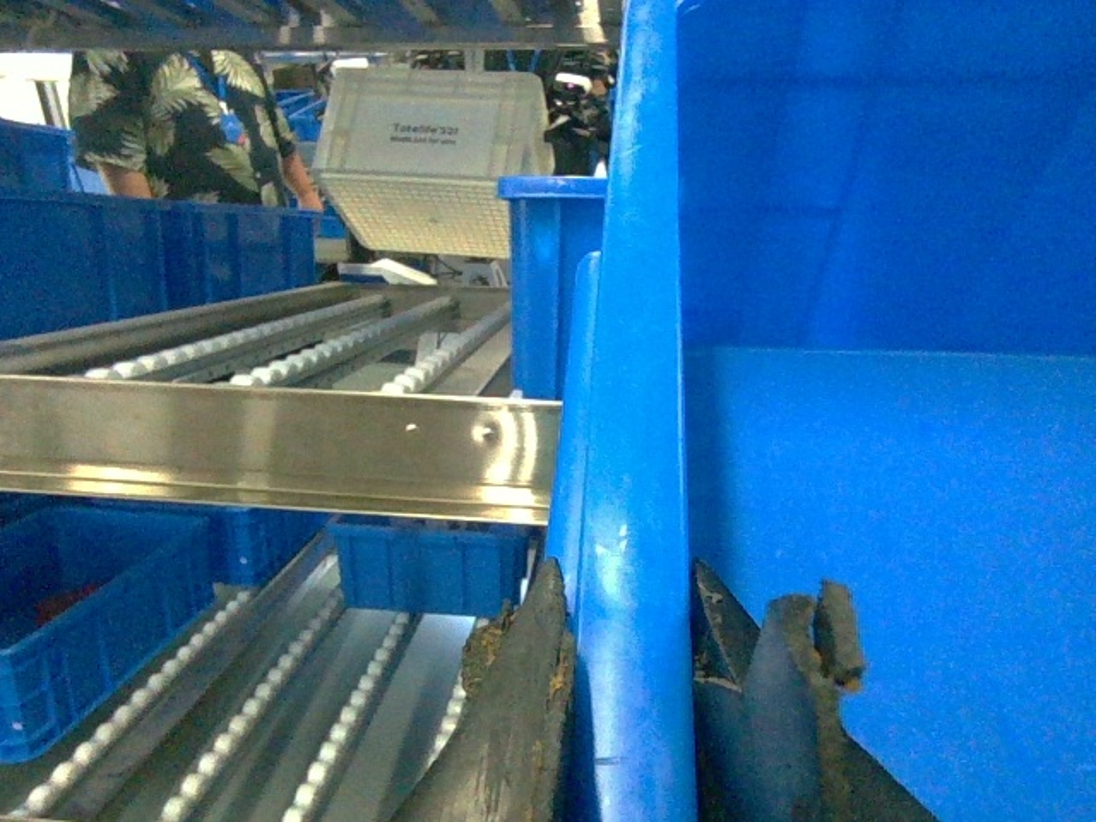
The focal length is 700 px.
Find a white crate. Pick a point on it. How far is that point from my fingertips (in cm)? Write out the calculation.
Where the fingertips would meet: pixel (628, 585), depth ~ 10.0 cm
White crate: pixel (386, 146), depth ~ 111.8 cm
Forward = object depth - fingertip depth = 111.8 - 10.0 = 101.8 cm
Right of the fingertips ~ -30.3 cm
Down from the fingertips ~ -47.9 cm
Distance = sqrt(forward**2 + right**2 + down**2) = sqrt(101.8**2 + (-30.3)**2 + (-47.9)**2) = 116.5 cm
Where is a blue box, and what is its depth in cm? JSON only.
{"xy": [557, 213], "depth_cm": 45.8}
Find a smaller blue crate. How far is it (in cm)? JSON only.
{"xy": [146, 564], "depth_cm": 109.9}
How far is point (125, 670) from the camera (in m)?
1.045
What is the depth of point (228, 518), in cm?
127.0
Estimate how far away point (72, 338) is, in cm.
76.3
